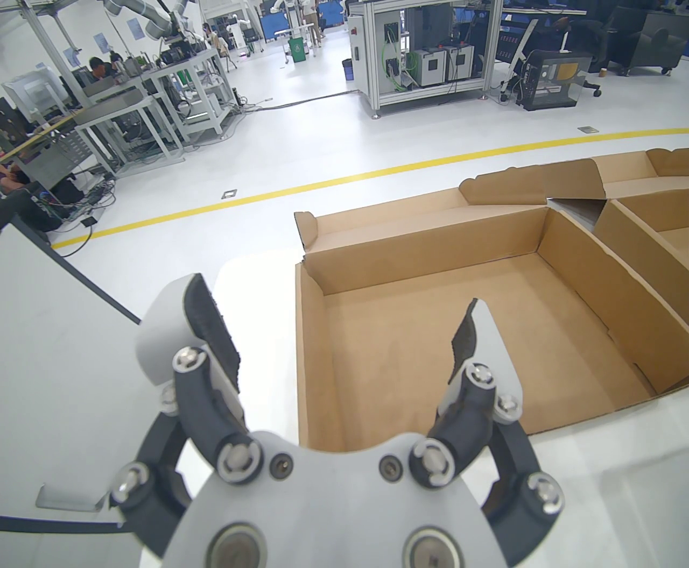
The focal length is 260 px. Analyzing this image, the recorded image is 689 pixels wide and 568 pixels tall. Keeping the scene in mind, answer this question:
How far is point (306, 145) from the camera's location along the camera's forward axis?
2.637 metres

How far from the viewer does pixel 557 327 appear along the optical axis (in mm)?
268

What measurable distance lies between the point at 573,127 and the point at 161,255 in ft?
11.429

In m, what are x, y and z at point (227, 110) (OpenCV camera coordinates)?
(-1.484, -2.432, 3.429)

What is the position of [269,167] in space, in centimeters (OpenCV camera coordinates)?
(-64.3, -116.7, 246.9)

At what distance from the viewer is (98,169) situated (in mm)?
3391

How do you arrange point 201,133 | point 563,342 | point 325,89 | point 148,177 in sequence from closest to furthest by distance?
1. point 563,342
2. point 148,177
3. point 201,133
4. point 325,89

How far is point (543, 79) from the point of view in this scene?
2212 millimetres

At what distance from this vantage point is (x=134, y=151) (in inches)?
138.00

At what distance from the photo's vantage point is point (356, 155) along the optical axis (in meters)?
2.288

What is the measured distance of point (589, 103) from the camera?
2.308m

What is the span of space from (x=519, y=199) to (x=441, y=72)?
3146mm

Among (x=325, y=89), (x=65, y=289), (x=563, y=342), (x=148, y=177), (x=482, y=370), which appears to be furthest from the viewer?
(x=325, y=89)

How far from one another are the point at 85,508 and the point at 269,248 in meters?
1.419

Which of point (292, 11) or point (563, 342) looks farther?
point (292, 11)

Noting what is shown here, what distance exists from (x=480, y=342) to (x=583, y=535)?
225mm

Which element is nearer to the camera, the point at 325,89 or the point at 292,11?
the point at 325,89

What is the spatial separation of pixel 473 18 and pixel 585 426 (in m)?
3.818

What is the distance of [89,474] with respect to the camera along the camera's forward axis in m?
0.379

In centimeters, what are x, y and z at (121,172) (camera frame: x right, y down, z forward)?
(-280.8, -151.0, 321.5)

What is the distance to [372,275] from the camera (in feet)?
1.133

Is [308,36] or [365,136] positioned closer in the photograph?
[365,136]

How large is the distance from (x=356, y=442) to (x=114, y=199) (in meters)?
3.693
